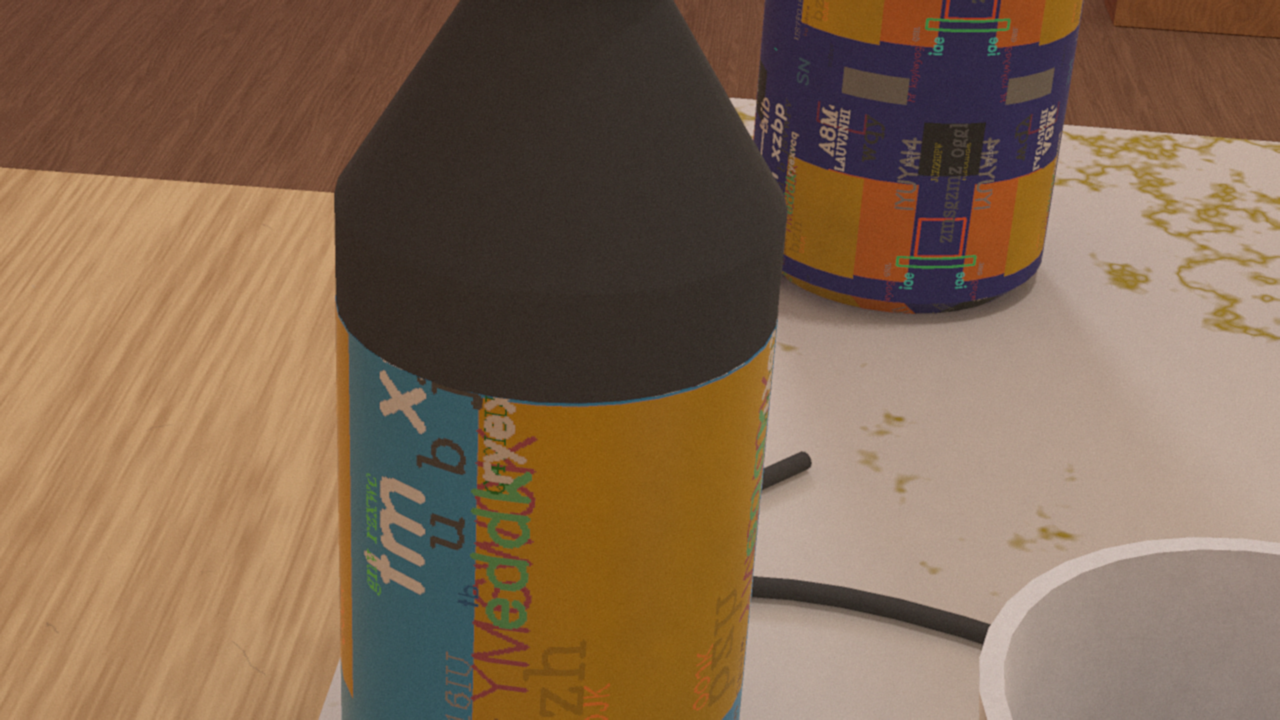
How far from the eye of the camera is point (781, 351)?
21.17 inches

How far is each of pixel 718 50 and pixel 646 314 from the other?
2.785 meters

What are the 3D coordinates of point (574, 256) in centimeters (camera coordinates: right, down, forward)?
(-0.9, -1.4, 28.9)

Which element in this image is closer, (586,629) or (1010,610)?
(1010,610)

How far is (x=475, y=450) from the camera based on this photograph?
302 mm

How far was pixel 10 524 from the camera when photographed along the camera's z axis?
0.450m

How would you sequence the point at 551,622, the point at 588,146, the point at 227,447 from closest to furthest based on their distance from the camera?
the point at 588,146, the point at 551,622, the point at 227,447

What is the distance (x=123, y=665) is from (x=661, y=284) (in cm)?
17.2

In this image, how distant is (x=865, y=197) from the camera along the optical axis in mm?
541

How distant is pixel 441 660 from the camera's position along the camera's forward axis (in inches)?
12.66

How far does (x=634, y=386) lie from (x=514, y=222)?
29 millimetres

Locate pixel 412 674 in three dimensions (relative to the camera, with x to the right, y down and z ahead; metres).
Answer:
(-0.036, 0.049, 0.326)

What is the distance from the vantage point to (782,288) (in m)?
0.570

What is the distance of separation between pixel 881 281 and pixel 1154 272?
93mm

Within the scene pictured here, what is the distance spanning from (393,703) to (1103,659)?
0.114 m

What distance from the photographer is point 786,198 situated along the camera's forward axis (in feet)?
1.828

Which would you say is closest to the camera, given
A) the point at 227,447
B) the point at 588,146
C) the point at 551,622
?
the point at 588,146

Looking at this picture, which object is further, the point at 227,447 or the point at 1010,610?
the point at 227,447

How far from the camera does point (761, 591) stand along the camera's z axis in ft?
1.430

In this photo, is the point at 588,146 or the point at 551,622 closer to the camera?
the point at 588,146

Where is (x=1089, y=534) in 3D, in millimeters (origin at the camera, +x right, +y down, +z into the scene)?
(101, 39, 468)

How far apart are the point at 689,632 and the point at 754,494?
0.024 meters

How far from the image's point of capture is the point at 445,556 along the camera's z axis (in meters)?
0.312
